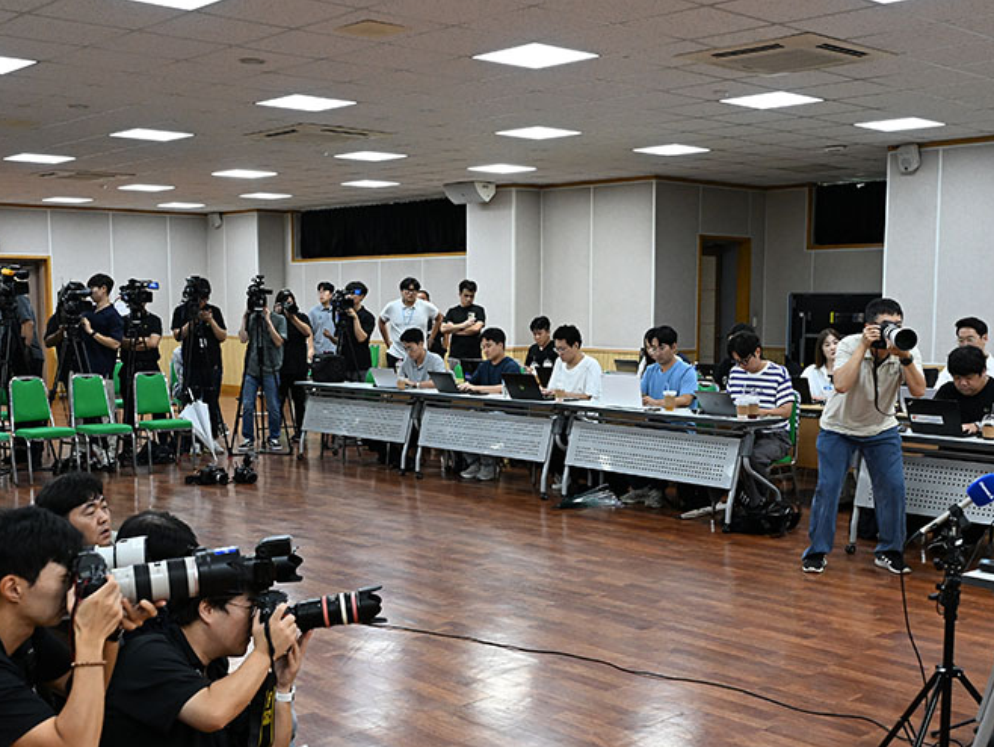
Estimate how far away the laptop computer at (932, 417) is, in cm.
673.8
